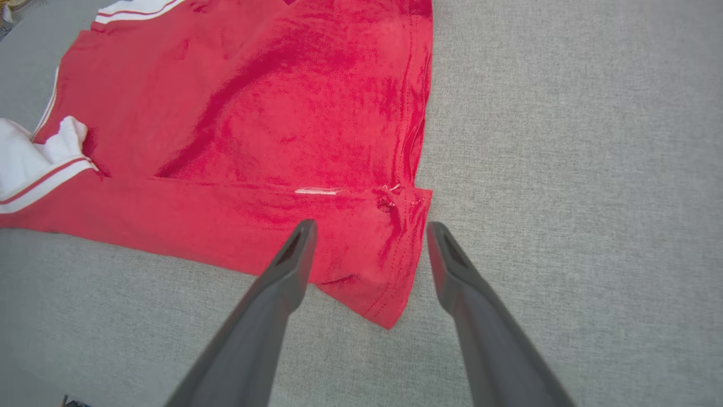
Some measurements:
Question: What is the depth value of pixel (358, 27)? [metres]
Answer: 0.216 m.

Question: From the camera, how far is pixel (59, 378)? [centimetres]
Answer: 21.1 cm.

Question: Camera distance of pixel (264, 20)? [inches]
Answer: 9.0 in.

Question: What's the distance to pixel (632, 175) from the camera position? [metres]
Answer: 0.164 m.

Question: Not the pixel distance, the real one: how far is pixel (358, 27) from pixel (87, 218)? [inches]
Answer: 10.4 in.

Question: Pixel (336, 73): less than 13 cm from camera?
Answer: No.

